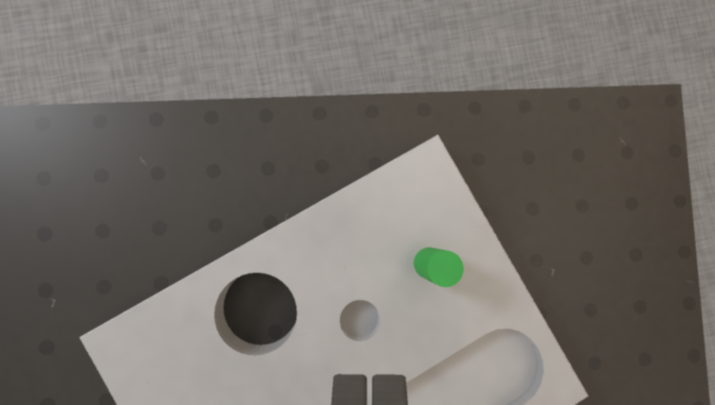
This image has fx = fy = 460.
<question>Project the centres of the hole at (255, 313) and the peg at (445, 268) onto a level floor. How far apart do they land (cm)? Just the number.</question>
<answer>6.4</answer>
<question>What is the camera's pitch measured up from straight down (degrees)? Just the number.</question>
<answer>5</answer>
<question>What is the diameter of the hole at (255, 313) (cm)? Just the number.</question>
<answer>2.9</answer>
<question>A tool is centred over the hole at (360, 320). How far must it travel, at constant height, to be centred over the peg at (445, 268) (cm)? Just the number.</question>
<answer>3.2</answer>
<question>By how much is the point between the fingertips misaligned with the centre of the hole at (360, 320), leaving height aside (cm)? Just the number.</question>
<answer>0.6</answer>
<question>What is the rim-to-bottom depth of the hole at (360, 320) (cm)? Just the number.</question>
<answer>0.6</answer>
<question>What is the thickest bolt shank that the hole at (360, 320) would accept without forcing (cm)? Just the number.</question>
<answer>1.4</answer>
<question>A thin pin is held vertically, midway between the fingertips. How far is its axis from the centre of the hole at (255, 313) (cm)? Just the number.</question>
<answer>3.6</answer>
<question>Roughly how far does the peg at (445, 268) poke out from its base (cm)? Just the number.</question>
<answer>2.3</answer>
